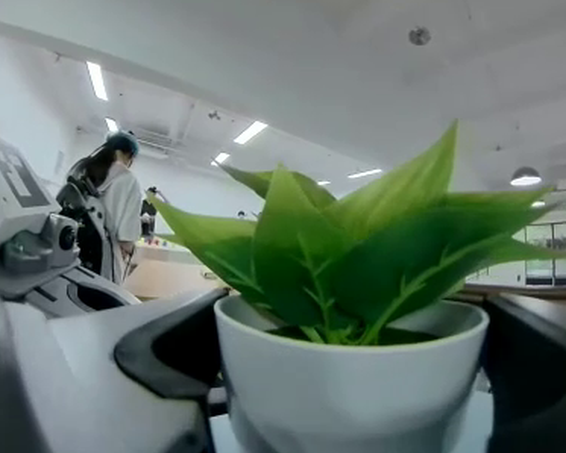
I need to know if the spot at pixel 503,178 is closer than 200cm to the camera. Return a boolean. false
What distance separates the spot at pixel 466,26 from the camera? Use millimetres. 1427mm
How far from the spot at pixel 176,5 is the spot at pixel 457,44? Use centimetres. 311.6cm
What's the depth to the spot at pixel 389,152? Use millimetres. 2805mm
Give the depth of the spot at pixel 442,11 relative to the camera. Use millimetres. 1389mm
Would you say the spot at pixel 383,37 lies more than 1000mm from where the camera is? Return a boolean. true
